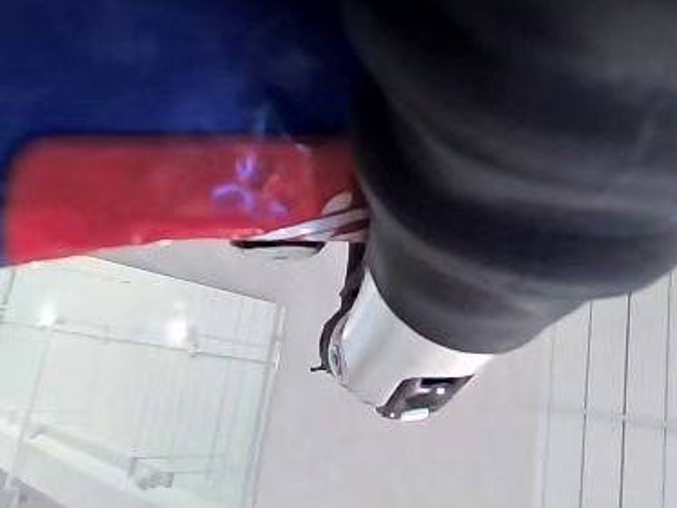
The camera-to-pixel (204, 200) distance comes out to 9 cm.
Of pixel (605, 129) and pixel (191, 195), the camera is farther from pixel (191, 195).
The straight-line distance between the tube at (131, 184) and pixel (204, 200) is 1 cm.
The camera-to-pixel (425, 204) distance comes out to 7 cm.
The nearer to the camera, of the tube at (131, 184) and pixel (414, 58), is pixel (414, 58).
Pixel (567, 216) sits 7 cm from the camera.
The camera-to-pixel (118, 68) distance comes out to 8 cm.
